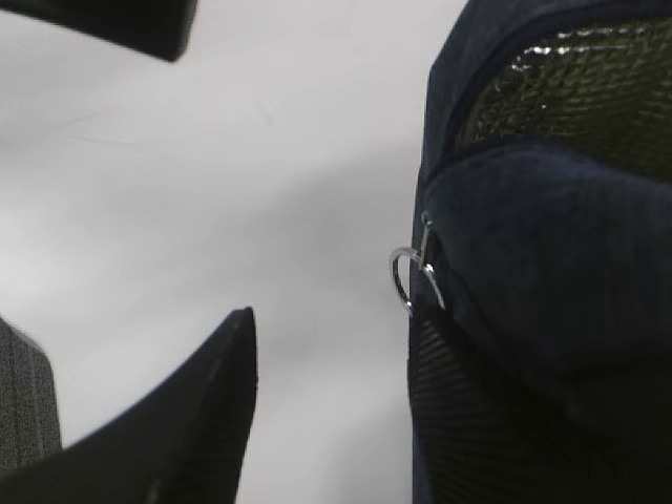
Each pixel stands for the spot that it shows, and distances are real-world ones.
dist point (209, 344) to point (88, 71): 38.8 cm
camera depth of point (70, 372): 23.8 cm
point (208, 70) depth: 40.7 cm
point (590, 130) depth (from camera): 15.1 cm
